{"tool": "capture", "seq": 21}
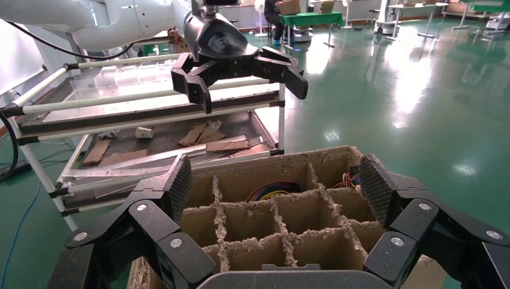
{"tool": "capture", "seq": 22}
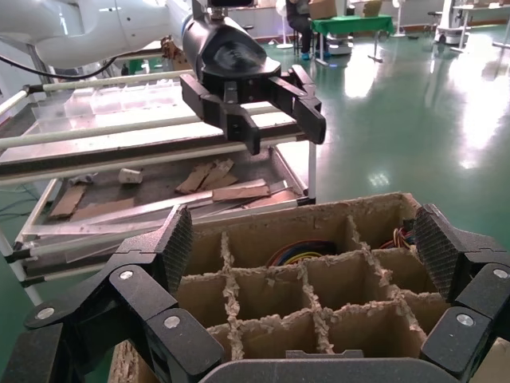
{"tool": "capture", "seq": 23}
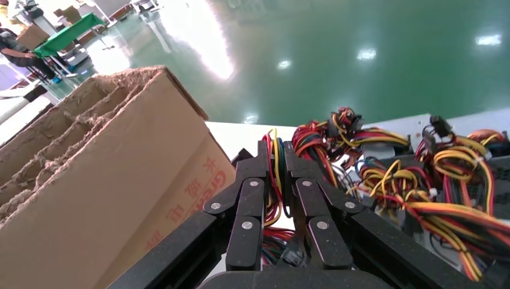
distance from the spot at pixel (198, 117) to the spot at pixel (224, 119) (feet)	5
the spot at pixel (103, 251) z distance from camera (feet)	1
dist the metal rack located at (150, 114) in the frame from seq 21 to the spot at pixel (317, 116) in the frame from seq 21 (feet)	7
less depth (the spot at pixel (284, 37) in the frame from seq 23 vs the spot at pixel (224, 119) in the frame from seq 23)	spot at pixel (224, 119) in the frame from seq 23
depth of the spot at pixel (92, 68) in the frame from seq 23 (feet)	16
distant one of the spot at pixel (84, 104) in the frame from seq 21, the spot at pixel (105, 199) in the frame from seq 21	spot at pixel (105, 199) in the frame from seq 21
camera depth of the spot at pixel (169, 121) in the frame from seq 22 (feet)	4
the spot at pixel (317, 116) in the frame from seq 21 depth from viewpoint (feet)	9
